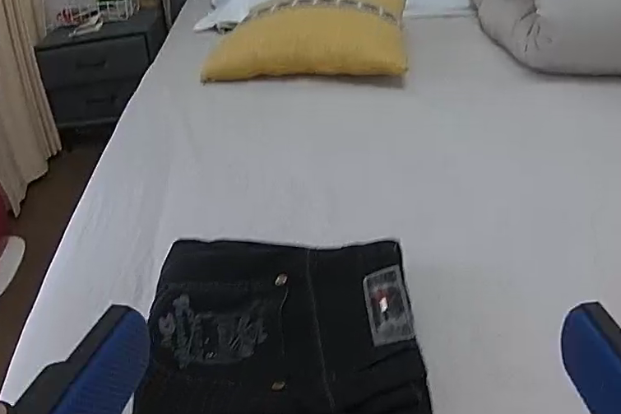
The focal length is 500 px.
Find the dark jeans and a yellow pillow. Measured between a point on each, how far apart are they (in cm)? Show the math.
Dark jeans: at (275, 348), depth: about 46.0 cm
Yellow pillow: at (326, 32), depth: about 102.8 cm
Gap in the image plane: about 44.7 cm
Depth gap = 102.8 - 46.0 = 56.8 cm
Total distance = sqrt(gap in the image plane^2 + depth gap^2) = sqrt(44.7^2 + 56.8^2) = 72.3 cm
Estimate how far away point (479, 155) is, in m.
0.771
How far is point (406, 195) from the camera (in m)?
0.682
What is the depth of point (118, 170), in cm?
73.8
